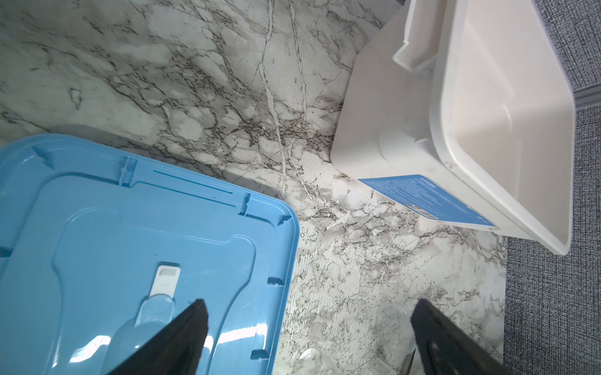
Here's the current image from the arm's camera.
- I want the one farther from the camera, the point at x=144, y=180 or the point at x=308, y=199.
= point at x=308, y=199
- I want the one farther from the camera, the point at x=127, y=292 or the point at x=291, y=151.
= point at x=291, y=151
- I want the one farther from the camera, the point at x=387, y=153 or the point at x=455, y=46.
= point at x=387, y=153
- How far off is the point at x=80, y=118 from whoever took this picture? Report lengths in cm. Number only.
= 17.6
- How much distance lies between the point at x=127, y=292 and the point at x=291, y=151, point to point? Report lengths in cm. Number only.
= 20.8
